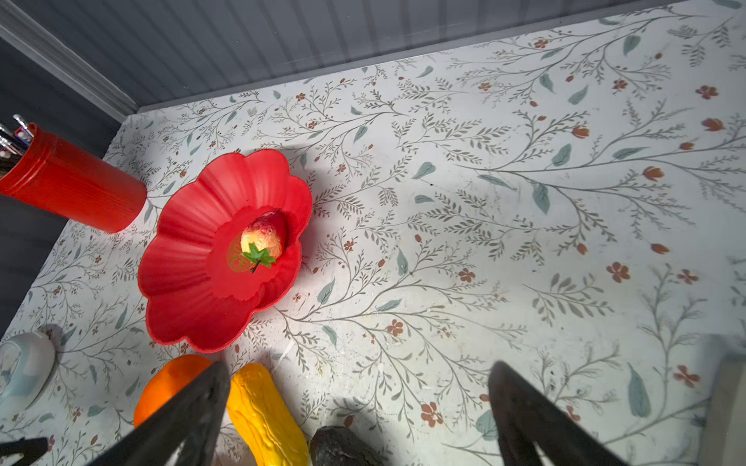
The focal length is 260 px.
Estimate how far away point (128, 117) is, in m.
0.632
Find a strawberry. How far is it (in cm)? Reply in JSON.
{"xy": [262, 237], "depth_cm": 31.3}
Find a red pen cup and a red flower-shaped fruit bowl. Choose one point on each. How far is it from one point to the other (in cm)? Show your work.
Red pen cup: at (60, 180), depth ~ 38.4 cm
Red flower-shaped fruit bowl: at (200, 287), depth ~ 36.2 cm
Difference across the image ~ 26.1 cm
Depth difference = 38.4 - 36.2 = 2.2 cm
Straight-line distance = sqrt(difference across the image**2 + depth difference**2) = sqrt(26.1**2 + 2.2**2) = 26.2 cm
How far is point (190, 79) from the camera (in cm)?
58.7
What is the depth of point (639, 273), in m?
0.231
